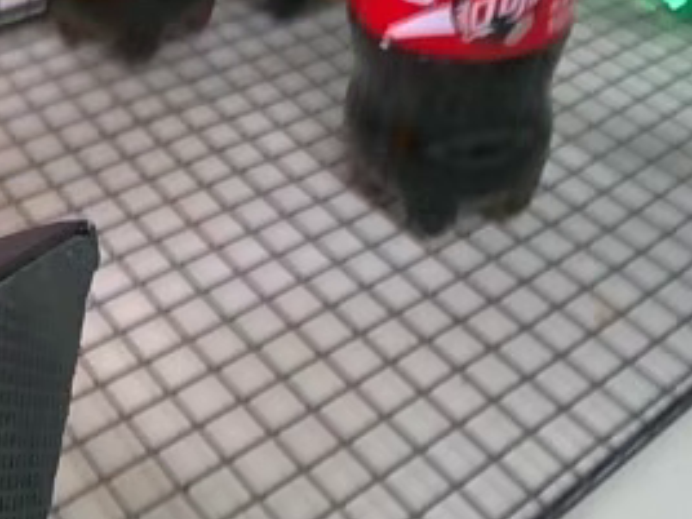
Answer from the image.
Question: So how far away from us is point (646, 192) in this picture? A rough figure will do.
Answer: ~321mm

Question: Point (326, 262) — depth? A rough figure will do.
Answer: ~290mm

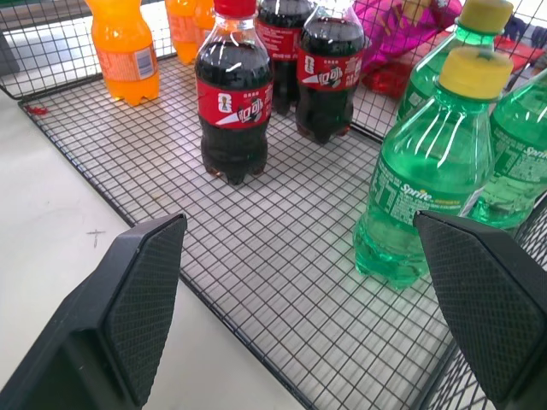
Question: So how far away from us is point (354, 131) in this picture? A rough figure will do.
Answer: ~400mm

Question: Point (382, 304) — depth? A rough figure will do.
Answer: ~245mm

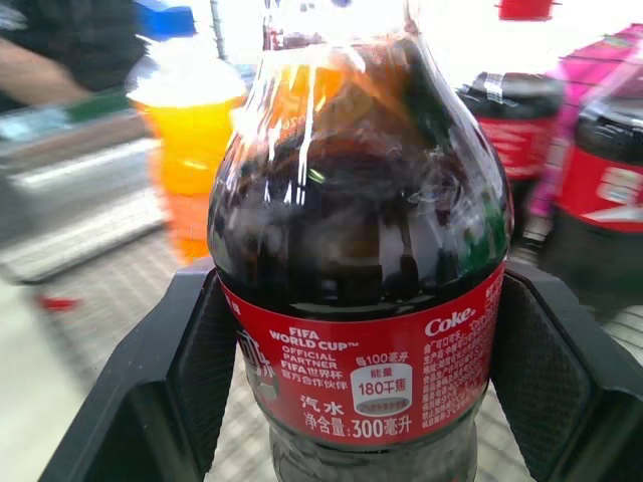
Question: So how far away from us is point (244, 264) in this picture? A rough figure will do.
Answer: ~64mm

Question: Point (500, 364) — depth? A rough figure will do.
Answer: ~79mm

